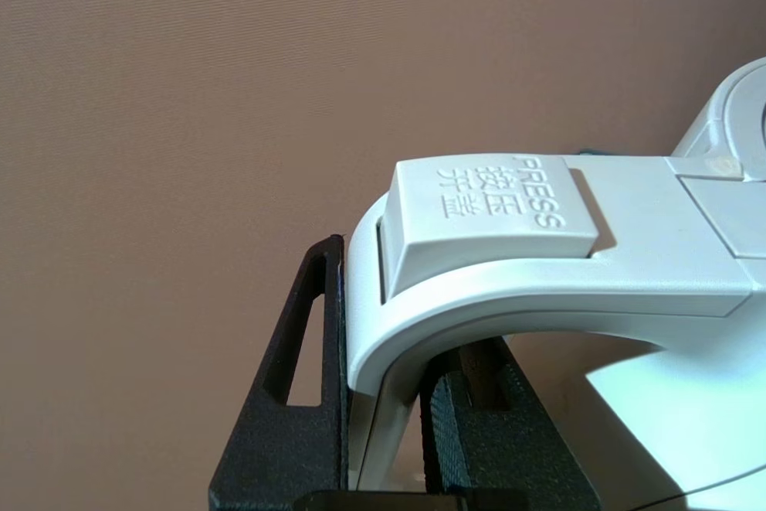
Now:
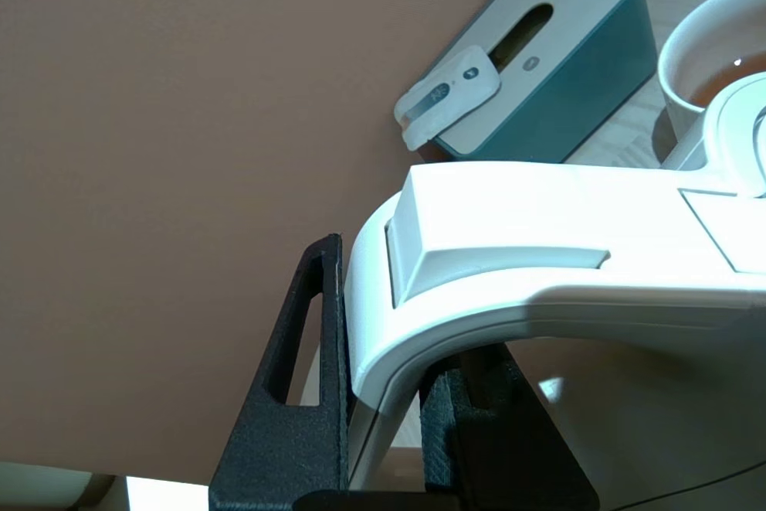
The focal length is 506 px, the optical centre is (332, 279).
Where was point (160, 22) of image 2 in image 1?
[234, 335]
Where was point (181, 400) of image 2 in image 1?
out of view
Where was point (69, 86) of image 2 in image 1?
[172, 410]
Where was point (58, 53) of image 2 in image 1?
[157, 389]
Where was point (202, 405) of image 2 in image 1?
out of view
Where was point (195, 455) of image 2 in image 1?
out of view
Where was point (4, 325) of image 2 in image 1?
out of view
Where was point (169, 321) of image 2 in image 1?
out of view
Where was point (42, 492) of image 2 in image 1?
out of view
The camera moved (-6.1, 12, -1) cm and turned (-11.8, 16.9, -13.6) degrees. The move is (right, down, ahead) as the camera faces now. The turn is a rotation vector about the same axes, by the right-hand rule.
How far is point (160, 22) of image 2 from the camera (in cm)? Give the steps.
In image 1: (234, 335)
Lens distortion: small
Without the rotation = (234, 335) rotated by (11.8, -16.9, 13.6) degrees = (66, 184)
Parallax in y = 184 − 22 = 162 px
Pixels from centre = 184 − 279 = -95 px
Depth = (focal length × move down − pixels from centre × move ahead) / parallax = (506 × 12 − (-95) × (-1)) / 162 = (6072 − 95) / 162 = 5977 / 162 = 36.9 cm
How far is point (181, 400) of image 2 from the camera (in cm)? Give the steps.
In image 1: out of view, so can't triangulate
Depth ≈ 59.9 cm
